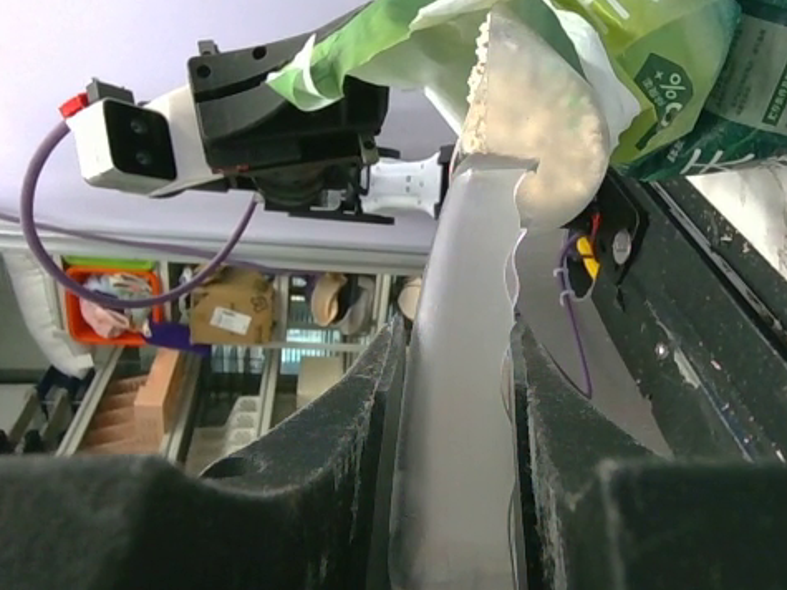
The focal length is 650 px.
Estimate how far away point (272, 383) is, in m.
2.695
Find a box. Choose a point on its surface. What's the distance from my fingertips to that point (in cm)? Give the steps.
Where the fingertips would meet: pixel (464, 331), depth ~ 14.9 cm
Box: pixel (231, 312), depth ~ 243.7 cm
Forward = object depth - fingertip depth = 243.7 - 14.9 = 228.8 cm
Right of the fingertips ~ -97.2 cm
Down from the fingertips ~ 23.2 cm
Distance = sqrt(forward**2 + right**2 + down**2) = sqrt(228.8**2 + (-97.2)**2 + 23.2**2) = 249.7 cm
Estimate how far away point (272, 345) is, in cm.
257.0
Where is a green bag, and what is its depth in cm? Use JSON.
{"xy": [758, 47], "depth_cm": 28.4}
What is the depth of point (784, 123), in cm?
29.5
